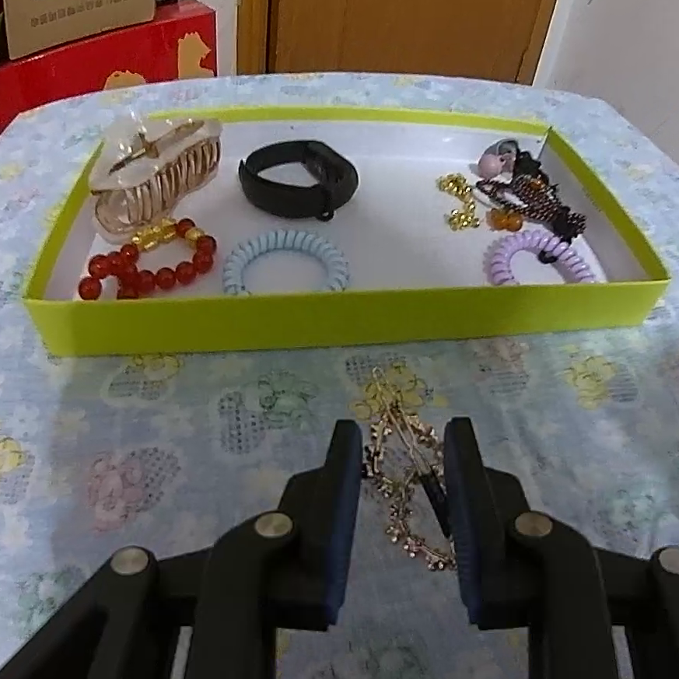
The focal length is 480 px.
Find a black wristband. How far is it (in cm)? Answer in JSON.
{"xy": [335, 176], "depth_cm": 24.2}
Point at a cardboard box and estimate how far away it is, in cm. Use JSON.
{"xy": [175, 47], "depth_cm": 62.0}
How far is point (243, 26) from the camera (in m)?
0.791
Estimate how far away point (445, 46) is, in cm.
108.4
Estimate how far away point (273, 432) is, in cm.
15.8
